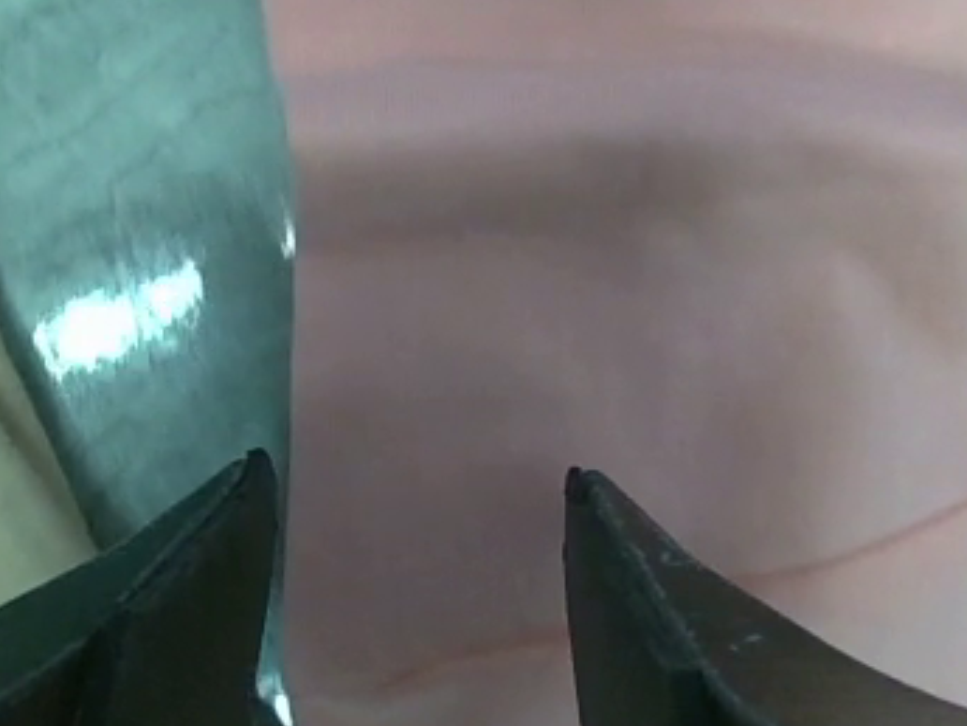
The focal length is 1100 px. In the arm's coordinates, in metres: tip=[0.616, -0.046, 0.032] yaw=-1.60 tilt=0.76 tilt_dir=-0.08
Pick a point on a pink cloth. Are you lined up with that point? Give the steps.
Pink cloth: pixel (822, 85)
Where the gripper would land if lowered straight down: (415, 473)
Error right in the picture ≈ 0.056 m
Error up in the picture ≈ 0.056 m
Picture right, in the arm's axes = (cos(yaw), sin(yaw)) = (cos(-1.60), sin(-1.60)) = (-0.029, -1.000)
Picture up, in the arm's axes = (-sin(yaw), cos(yaw)) = (1.000, -0.029)
Move = error right × picture right + error up × picture up = 0.056 × (-0.029, -1.000) + 0.056 × (1.000, -0.029) = (0.054, -0.058) m
Target = tip + move = (0.616, -0.046) + (0.054, -0.058) = (0.670, -0.104) m
Distance to move = √(0.054² + (-0.058)²) = 0.079 m
Lined up (within 0.02 m)? 0.079 ≥ 0.02, so no
